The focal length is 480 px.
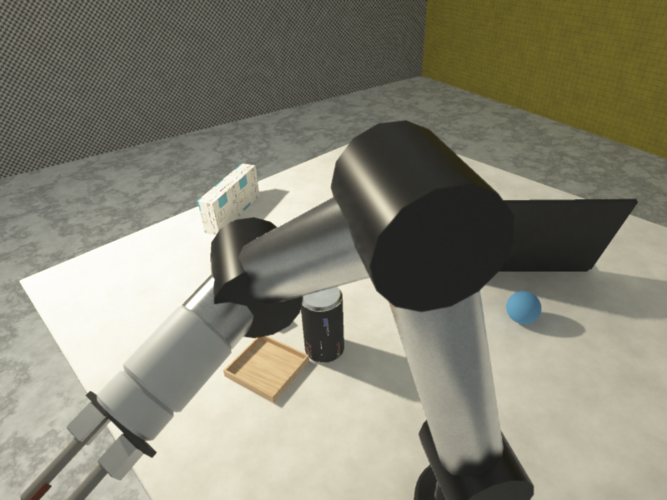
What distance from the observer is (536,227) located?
838mm

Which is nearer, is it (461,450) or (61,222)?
(461,450)

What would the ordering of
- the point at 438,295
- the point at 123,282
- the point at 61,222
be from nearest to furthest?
the point at 438,295
the point at 123,282
the point at 61,222

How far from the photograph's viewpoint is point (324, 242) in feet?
1.086

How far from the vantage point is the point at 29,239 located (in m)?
2.410

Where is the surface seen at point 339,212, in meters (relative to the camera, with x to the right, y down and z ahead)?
(0.004, -0.025, 0.317)

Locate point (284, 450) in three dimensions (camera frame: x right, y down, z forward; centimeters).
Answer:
(-6.7, 27.5, 65.7)

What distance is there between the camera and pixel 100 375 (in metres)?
0.775

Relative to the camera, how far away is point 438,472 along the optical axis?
1.635 feet

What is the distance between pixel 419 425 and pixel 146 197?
2416 mm

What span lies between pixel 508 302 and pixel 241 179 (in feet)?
2.154

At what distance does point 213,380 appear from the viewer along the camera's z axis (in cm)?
75.9

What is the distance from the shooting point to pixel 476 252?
273 mm

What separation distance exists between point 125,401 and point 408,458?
39.4 cm

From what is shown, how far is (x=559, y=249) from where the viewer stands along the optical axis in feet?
2.909

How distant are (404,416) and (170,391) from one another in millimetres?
389

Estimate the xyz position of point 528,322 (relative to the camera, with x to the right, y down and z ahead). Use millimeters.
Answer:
(328, 122, 809)

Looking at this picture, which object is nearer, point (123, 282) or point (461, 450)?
point (461, 450)

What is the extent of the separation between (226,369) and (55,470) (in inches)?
14.10

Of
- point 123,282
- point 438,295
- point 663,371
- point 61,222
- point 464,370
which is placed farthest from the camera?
point 61,222

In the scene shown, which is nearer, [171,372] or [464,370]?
[464,370]

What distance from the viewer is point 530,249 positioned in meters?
0.889
